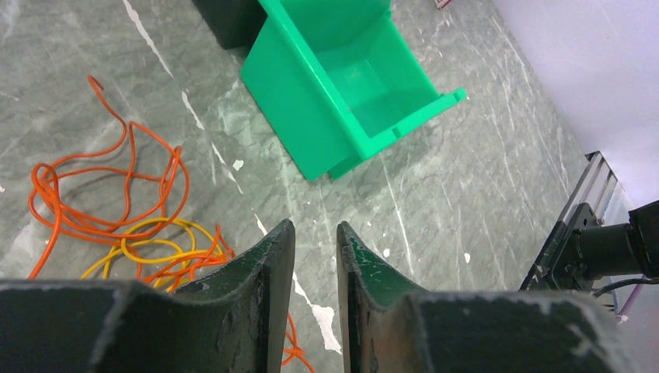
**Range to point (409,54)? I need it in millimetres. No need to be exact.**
Somewhere near 317 mm.

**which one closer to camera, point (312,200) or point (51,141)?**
Point (51,141), it seems.

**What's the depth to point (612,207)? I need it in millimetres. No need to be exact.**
About 586 mm.

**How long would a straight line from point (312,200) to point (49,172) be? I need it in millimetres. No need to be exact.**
~162 mm

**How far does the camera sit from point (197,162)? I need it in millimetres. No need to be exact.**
Its depth is about 224 mm.

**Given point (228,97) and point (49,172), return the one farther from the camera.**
Point (228,97) lies farther out.

